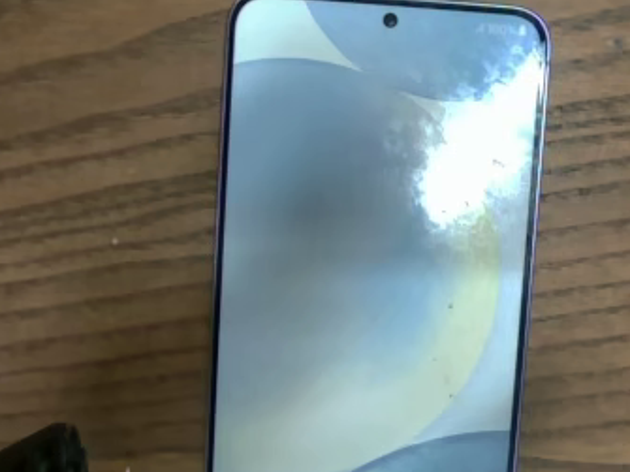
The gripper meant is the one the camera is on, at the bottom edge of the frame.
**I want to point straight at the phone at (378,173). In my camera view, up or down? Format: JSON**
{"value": "up"}

